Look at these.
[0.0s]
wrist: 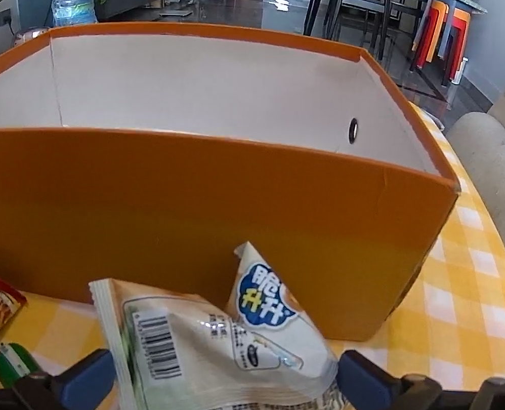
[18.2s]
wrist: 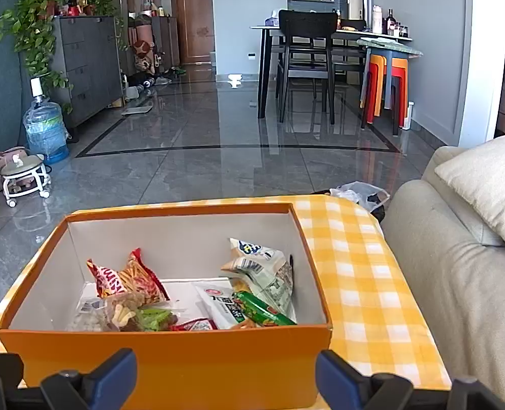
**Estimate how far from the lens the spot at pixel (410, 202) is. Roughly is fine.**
The camera is separated from the spot at pixel (410, 202) by 82 cm.

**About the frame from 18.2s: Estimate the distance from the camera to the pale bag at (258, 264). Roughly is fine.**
The pale bag at (258, 264) lies at roughly 41 cm from the camera.

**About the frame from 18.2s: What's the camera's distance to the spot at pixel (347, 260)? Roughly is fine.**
The spot at pixel (347, 260) appears at a camera distance of 54 cm.

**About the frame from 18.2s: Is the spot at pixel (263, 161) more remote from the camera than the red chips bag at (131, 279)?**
yes

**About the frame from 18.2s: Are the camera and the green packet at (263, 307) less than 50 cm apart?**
yes

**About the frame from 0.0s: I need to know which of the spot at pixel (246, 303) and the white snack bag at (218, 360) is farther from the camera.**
Comparing the white snack bag at (218, 360) and the spot at pixel (246, 303), the more distant object is the spot at pixel (246, 303).

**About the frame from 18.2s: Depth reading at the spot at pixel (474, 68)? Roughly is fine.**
The picture puts the spot at pixel (474, 68) at a depth of 183 cm.

